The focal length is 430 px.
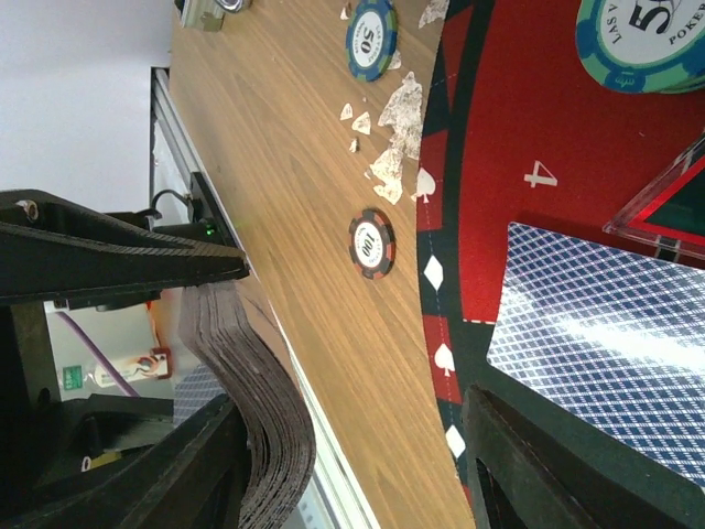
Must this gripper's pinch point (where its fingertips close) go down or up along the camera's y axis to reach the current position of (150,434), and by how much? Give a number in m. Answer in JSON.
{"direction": "down", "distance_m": 0.027}

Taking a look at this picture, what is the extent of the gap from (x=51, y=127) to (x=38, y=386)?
58.7 cm

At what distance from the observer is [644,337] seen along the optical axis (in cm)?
13.0

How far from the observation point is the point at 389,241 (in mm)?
229

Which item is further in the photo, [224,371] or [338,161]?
[338,161]

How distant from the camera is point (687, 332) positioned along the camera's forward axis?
0.12 meters

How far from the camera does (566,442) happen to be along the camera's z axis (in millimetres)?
160

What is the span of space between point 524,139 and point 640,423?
10.2 centimetres

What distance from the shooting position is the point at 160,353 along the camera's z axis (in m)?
0.81

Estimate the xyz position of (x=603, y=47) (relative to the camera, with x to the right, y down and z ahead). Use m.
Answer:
(0.067, -0.059, 0.115)

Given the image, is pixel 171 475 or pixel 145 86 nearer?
pixel 171 475

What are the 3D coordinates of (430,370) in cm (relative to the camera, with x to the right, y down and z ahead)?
(3.9, 5.4, 22.2)

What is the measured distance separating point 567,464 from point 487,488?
28 mm

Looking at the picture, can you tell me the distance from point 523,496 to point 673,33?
110mm

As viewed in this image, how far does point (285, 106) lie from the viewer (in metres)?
0.31

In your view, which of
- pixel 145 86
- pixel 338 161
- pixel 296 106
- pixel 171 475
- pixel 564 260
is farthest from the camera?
pixel 145 86

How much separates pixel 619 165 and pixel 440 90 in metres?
0.08

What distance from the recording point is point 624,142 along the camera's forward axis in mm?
129

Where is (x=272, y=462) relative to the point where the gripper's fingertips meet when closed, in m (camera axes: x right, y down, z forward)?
(-0.018, 0.009, -0.004)

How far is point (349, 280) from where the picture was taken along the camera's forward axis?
10.72 inches

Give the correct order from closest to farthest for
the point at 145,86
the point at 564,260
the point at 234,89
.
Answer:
the point at 564,260 → the point at 234,89 → the point at 145,86

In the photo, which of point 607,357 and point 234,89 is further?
point 234,89

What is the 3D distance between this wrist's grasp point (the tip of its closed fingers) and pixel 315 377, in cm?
24.6

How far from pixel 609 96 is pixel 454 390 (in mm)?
138

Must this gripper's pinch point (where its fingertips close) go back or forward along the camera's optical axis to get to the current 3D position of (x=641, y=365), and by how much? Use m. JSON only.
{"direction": "forward", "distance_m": 0.036}

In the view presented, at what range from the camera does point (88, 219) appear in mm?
134

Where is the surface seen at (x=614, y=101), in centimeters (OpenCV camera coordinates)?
(7.9, -5.0, 13.0)
